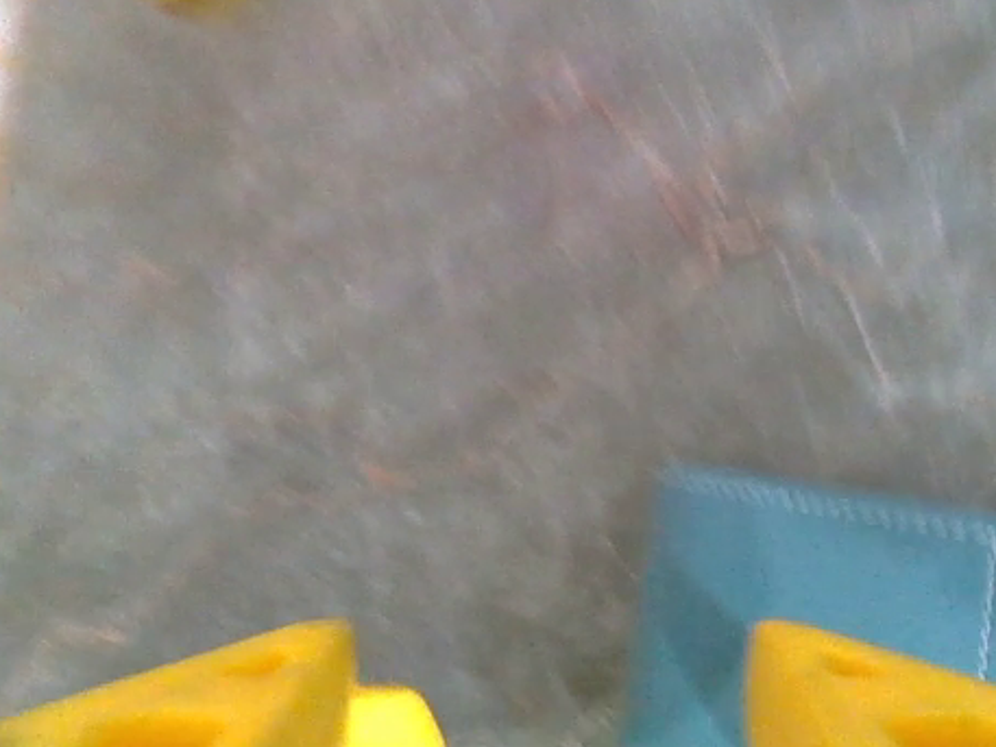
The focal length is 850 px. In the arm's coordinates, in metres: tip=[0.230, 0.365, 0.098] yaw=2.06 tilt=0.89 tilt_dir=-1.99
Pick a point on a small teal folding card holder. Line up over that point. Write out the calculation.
Small teal folding card holder: at (970, 591)
Where the gripper would land: (815, 606)
Offset right in the picture ≈ 0.026 m
Offset up in the picture ≈ 0.004 m
Picture right, in the arm's axes = (cos(yaw), sin(yaw)) = (cos(2.06), sin(2.06)) = (-0.470, 0.883)
Picture up, in the arm's axes = (-sin(yaw), cos(yaw)) = (-0.883, -0.470)
Move = offset right × picture right + offset up × picture up = 0.026 × (-0.470, 0.883) + 0.004 × (-0.883, -0.470) = (-0.016, 0.021) m
New position = tip + move = (0.230, 0.365) + (-0.016, 0.021) = (0.214, 0.386) m
Distance to move = √((-0.016)² + 0.021²) = 0.026 m
Already lined up (within 0.02 m)? 0.026 ≥ 0.02, so no
